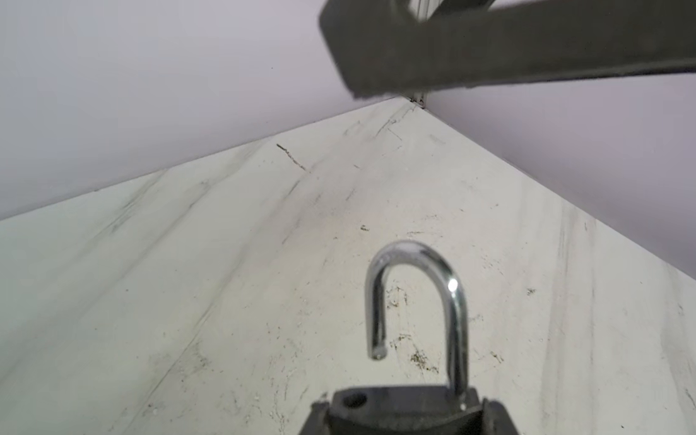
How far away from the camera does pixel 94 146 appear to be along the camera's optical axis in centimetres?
52.9

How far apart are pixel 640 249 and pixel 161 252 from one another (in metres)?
0.57

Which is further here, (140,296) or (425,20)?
(140,296)

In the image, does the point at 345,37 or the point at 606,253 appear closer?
the point at 345,37

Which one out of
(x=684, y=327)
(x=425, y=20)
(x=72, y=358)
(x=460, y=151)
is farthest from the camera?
(x=460, y=151)

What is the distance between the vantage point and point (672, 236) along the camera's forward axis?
21.56 inches

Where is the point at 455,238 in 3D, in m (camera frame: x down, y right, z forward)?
(0.023, 0.135, 0.510)

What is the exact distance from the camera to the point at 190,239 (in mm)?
486

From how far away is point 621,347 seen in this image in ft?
1.34

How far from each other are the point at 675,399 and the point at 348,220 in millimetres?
374

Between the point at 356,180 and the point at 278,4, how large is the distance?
24.0 centimetres

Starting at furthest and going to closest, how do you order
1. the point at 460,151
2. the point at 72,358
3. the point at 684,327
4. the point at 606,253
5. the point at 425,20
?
the point at 460,151 → the point at 606,253 → the point at 684,327 → the point at 72,358 → the point at 425,20

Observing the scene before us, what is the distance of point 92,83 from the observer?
19.37 inches

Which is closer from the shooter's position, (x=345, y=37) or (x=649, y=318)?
(x=345, y=37)

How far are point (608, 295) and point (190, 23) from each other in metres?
0.57

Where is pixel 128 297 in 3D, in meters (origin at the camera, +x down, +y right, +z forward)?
(0.065, -0.195, 0.429)

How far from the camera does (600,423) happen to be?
35.3cm

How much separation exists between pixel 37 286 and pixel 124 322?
0.298 ft

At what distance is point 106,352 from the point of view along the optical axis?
38.9 centimetres

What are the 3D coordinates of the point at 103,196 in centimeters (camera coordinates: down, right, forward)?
(-2.5, -26.9, 52.6)

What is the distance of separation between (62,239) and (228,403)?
251mm

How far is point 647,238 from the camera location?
1.890 feet

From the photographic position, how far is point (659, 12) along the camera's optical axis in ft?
0.14
